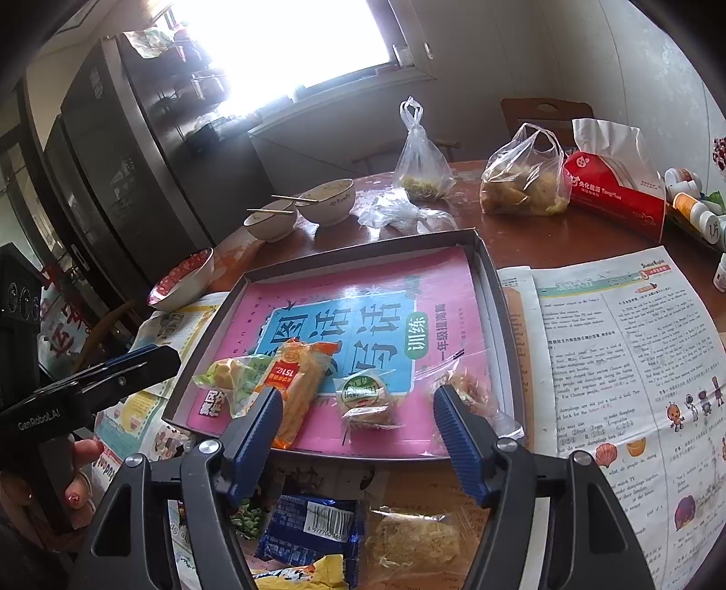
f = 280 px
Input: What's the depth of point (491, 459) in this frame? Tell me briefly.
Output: Maybe 69mm.
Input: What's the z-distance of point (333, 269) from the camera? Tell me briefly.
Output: Around 336mm.
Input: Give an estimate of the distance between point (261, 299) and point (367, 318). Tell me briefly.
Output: It comes to 161mm.
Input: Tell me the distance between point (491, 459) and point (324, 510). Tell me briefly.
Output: Close to 117mm.
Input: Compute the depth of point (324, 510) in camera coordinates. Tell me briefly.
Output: It's 137mm away.
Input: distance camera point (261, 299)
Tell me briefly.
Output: Close to 349mm.
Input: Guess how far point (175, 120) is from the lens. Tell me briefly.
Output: Maybe 665mm.
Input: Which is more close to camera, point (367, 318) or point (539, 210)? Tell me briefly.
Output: The nearer one is point (367, 318).
